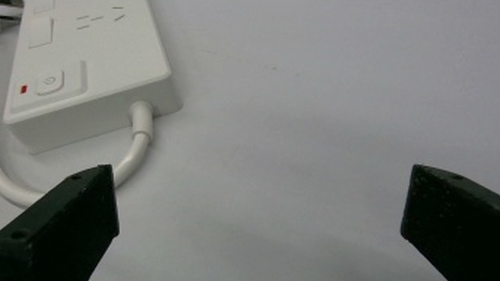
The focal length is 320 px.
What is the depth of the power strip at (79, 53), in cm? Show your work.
True span ≈ 8.4 cm
Edge pixels: (12, 73), (156, 31)
Apparent span = √((156 - 12)² + (73 - 31)²) = 150 px
Distance from the camera = focal length × true span / apparent span = 320 × 8.4 / 150 = 17.9 cm
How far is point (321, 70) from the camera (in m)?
0.185
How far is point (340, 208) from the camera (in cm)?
13.2
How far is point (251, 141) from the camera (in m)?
0.159
